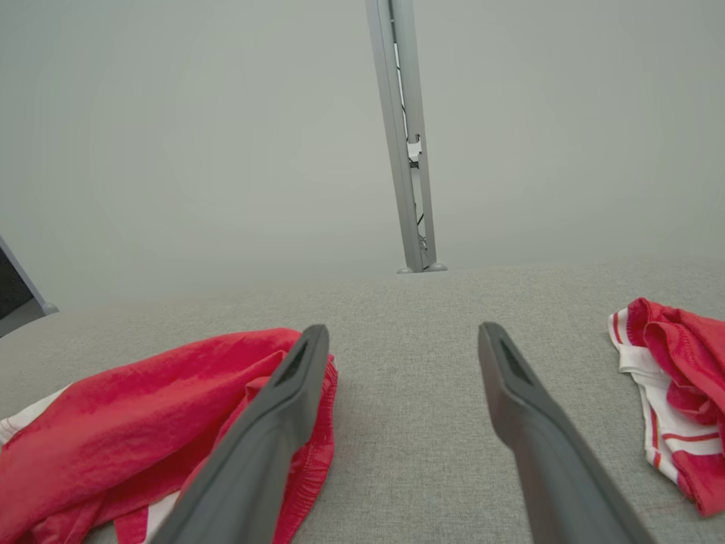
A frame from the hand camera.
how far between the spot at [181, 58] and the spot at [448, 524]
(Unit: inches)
about 31.7 inches

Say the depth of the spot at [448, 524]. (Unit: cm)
about 19.6 centimeters

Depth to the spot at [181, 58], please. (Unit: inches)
about 27.6 inches

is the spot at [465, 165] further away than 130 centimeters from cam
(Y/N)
N

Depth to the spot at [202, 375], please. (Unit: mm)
about 267 millimeters

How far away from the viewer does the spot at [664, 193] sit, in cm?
about 63.6 centimeters

